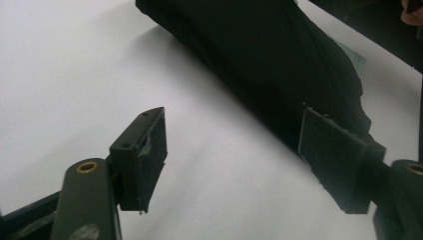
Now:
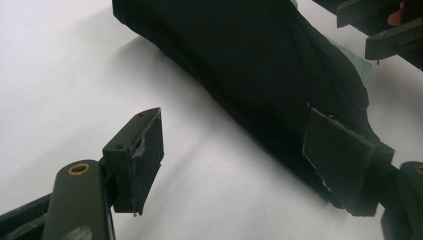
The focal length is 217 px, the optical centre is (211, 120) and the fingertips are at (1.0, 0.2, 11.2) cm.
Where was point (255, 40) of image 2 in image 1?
[260, 30]
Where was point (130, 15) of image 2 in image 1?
[152, 5]
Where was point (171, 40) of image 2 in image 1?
[186, 28]
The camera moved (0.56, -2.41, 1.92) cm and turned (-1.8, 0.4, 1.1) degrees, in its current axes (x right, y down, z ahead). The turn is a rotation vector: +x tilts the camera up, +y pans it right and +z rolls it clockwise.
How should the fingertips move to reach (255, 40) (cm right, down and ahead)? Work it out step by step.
Same point in image 1: (260, 30)
Lens distortion: small
Corrected for the turn = (260, 30) rotated by (1.8, -0.4, -1.1) degrees = (257, 21)
Parallax in y = 21 - 40 = -19 px
Pixels from centre = 21 - 120 = -99 px
Depth = (focal length · move down - pixels from centre · move ahead) / parallax = (217 · (-2.41) - (-99) · 1.92) / (-19) = (-522.97 - (-190.08)) / (-19) = -332.89 / (-19) = 17.5 cm
Right of the camera = (x - centre x) · depth / focal length = (255 - 211) · 17.5 / 217 = 3.5 cm
Down from the camera = (y - centre y) · depth / focal length = (40 - 120) · 17.5 / 217 = -6.5 cm
Offset = (right, down, depth) - fingertips = (3.5, -6.5, 17.5) - (1.0, 0.2, 11.2) = (2.5, -6.7, 6.3) cm
If I closed now, would that point be between the fingertips? no
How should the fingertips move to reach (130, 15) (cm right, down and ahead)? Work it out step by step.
Same point in image 1: (152, 5)
Lens distortion: small
Corrected for the turn = (152, 5) rotated by (1.8, -0.4, -1.1) degrees = (147, -3)
Parallax in y = -3 - 15 = -18 px
Pixels from centre = -3 - 120 = -123 px
Depth = (focal length · move down - pixels from centre · move ahead) / parallax = (217 · (-2.41) - (-123) · 1.92) / (-18) = (-522.97 - (-236.16)) / (-18) = -286.81 / (-18) = 15.9 cm
Right of the camera = (x - centre x) · depth / focal length = (130 - 211) · 15.9 / 217 = -5.9 cm
Down from the camera = (y - centre y) · depth / focal length = (15 - 120) · 15.9 / 217 = -7.7 cm
Offset = (right, down, depth) - fingertips = (-5.9, -7.7, 15.9) - (1.0, 0.2, 11.2) = (-6.9, -7.9, 4.7) cm
If I closed now, would that point be between the fingertips? no
